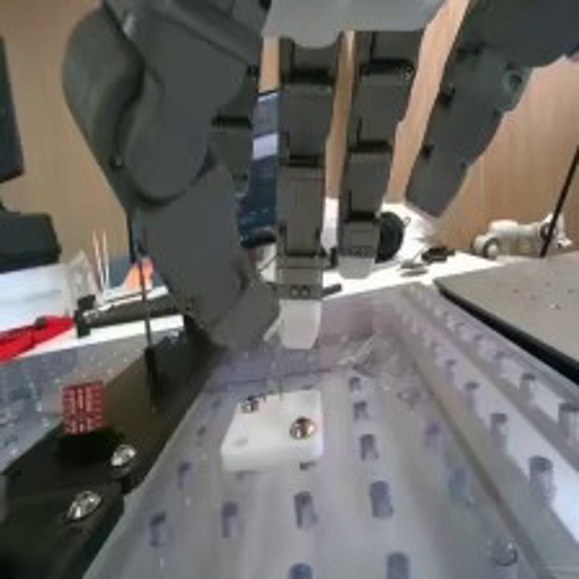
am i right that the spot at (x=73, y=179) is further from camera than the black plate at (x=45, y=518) yes
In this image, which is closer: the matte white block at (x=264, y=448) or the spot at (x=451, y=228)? the matte white block at (x=264, y=448)
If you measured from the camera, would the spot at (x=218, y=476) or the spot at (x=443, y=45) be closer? the spot at (x=218, y=476)
